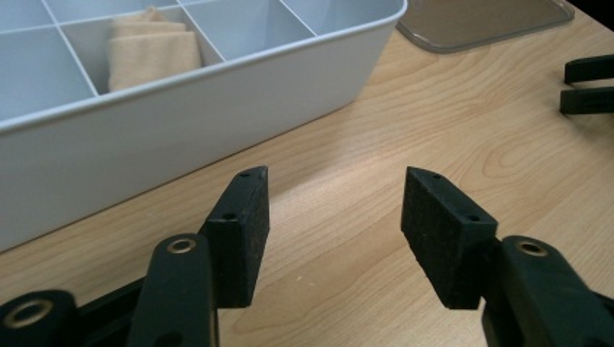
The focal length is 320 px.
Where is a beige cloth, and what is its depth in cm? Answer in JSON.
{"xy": [154, 54], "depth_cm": 16.2}
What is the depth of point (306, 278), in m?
0.168
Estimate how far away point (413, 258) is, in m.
0.187
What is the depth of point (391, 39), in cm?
31.2
